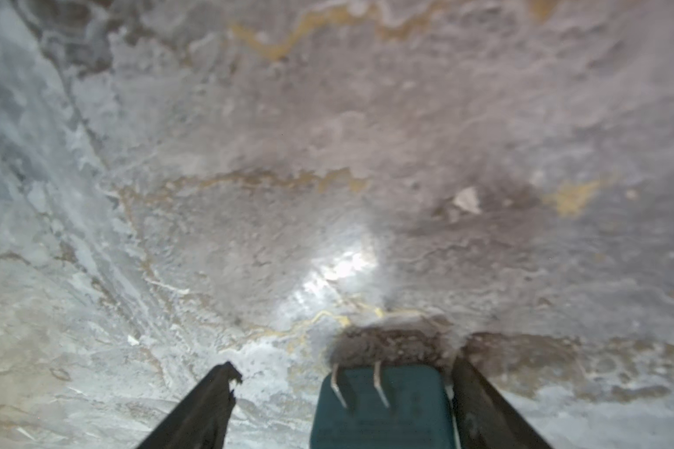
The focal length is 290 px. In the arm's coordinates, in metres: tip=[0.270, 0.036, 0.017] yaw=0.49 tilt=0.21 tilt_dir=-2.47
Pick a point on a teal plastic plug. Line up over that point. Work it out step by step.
Teal plastic plug: pixel (382, 432)
Where the gripper would land: (349, 383)
Offset right in the image: about 0.012 m
Offset up in the image: about -0.003 m
Image right, in the arm's axes = (cos(yaw), sin(yaw)) = (cos(0.49), sin(0.49)) = (0.882, 0.471)
Image up, in the arm's axes = (-sin(yaw), cos(yaw)) = (-0.471, 0.882)
Move = offset right * image right + offset up * image up = 0.012 * (0.882, 0.471) + (-0.003) * (-0.471, 0.882) = (0.012, 0.003) m
Goal = tip + move = (0.270, 0.036) + (0.012, 0.003) = (0.282, 0.039) m
Length of the move = sqrt(0.012^2 + 0.003^2) = 0.012 m
Lined up before the move (within 0.02 m)? 0.012 < 0.02, so yes
